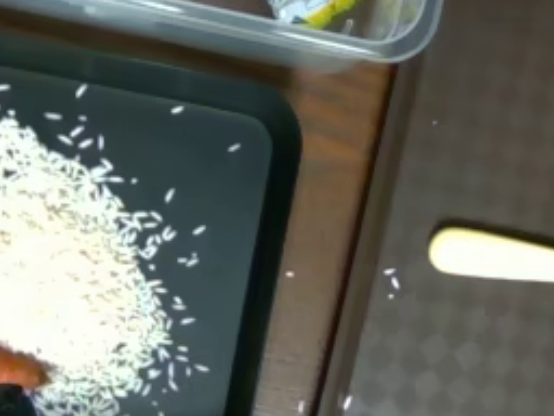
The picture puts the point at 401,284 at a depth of 34 cm.
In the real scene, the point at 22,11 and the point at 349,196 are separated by 17 cm, point to point.
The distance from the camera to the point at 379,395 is 34 cm.
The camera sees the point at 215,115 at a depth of 34 cm.
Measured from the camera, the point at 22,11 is 33 cm away.
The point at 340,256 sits 34 cm from the camera.
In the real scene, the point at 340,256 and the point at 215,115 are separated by 9 cm, point to point.
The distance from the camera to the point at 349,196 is 34 cm.
